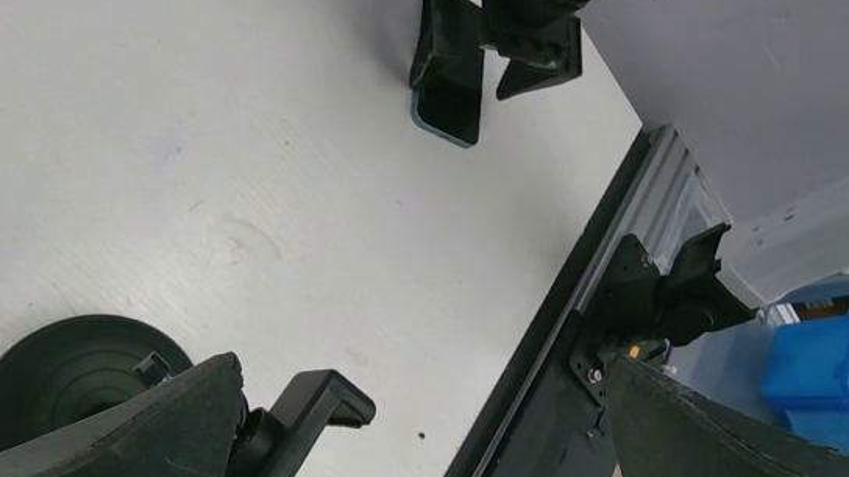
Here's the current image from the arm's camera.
Ignoring left-right and up-down, how far ahead of the fingers along the gripper's axis is the disc? A rough figure will do. Reply in plain English.
Answer: 89 millimeters ahead.
Relative to the TCP, is the disc off to the right? Return a boolean.
Answer: False
